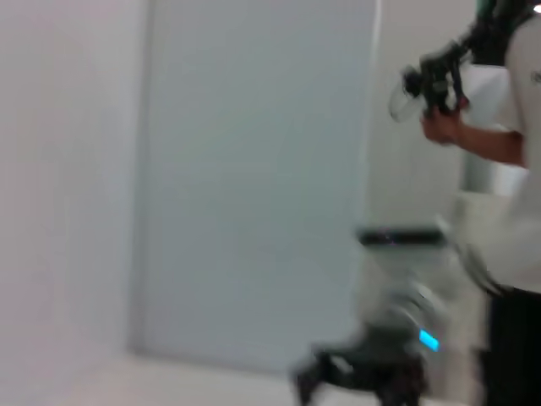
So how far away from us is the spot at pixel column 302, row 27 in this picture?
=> 87.5 centimeters
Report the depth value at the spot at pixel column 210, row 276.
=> 90.1 centimeters
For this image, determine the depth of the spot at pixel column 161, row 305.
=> 91.4 centimeters
